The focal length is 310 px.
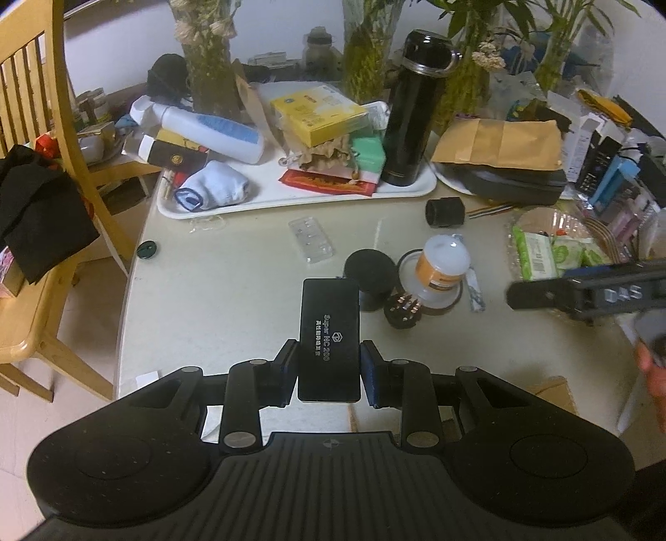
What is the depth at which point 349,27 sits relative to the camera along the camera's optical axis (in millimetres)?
360

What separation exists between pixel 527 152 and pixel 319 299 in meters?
0.384

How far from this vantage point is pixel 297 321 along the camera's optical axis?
32.5 centimetres

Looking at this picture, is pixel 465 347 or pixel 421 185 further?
pixel 421 185

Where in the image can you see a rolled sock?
(212, 185)

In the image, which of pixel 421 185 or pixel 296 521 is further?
pixel 421 185

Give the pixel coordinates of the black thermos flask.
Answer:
[416, 108]

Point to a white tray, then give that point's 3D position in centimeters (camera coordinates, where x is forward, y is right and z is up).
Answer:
[291, 200], at (40.7, -5.2, 10.4)

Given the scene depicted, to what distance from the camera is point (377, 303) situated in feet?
1.042

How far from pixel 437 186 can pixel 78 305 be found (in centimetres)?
109.7

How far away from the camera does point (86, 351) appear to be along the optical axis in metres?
0.707

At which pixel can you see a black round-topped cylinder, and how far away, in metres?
(371, 279), 0.311 metres

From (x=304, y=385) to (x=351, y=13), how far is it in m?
0.491

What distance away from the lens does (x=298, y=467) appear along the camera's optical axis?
0.166ft

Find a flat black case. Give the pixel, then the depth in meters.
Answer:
(330,337), 0.152 meters

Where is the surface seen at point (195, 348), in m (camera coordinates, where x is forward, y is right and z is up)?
(0.297, -0.141, -0.074)

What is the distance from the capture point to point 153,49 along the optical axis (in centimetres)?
66.0

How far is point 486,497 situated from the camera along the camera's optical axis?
3.8 cm

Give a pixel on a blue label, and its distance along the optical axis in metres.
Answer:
[232, 133], 0.413 metres

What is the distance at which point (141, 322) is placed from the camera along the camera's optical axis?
306mm

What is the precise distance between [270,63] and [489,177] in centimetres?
67.3

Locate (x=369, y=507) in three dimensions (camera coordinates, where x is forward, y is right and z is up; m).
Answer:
(0.040, 0.006, -0.038)
